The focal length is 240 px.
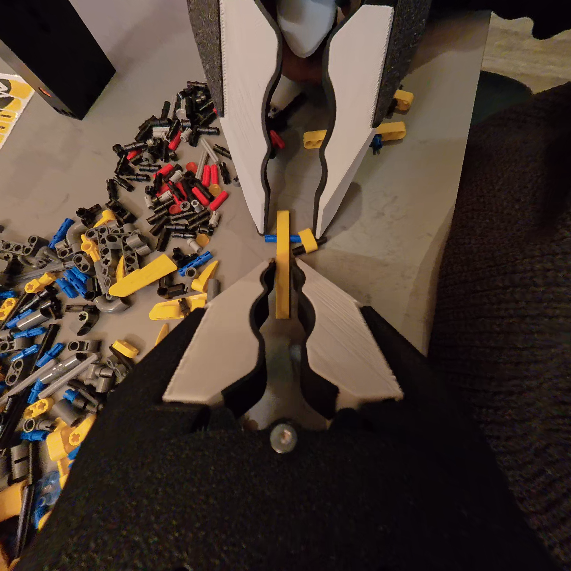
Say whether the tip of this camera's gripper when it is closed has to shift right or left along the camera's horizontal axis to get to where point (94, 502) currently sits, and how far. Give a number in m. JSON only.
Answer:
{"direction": "left", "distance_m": 0.036}

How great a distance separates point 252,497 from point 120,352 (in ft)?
0.442

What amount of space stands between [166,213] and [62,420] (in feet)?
0.458

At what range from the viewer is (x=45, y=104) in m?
0.203

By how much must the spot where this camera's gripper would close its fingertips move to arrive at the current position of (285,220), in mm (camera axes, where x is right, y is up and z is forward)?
(0, 28, 5)

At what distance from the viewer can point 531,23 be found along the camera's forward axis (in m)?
1.091

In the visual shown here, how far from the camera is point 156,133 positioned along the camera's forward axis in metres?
0.183

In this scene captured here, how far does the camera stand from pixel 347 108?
0.112 meters

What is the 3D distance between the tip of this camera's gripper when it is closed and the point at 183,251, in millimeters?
71

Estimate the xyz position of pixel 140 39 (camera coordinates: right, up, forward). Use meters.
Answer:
(-0.129, 0.220, 0.214)

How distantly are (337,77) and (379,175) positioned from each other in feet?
0.249

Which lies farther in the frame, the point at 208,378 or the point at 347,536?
the point at 208,378

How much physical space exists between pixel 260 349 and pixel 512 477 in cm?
11.8

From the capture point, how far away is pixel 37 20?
0.154 m

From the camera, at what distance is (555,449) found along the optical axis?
9.3 cm

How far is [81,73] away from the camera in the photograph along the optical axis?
0.185 meters

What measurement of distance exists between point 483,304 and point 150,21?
1.147 ft

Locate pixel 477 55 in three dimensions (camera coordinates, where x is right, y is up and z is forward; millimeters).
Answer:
(149, 178, 186)

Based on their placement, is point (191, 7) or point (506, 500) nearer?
point (506, 500)

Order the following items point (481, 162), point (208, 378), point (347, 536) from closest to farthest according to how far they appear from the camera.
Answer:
point (347, 536) < point (208, 378) < point (481, 162)

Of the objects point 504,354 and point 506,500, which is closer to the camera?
point 506,500

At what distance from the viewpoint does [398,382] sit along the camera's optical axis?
0.068 m

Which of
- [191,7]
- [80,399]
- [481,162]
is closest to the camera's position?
[191,7]

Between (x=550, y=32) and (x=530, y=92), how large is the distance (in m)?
0.111

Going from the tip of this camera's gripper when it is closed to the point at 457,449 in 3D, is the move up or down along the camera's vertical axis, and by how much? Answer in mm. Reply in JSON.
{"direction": "down", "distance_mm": 51}

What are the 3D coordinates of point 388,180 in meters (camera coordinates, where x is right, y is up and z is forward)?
(0.072, 0.072, 0.166)

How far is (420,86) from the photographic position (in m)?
0.183
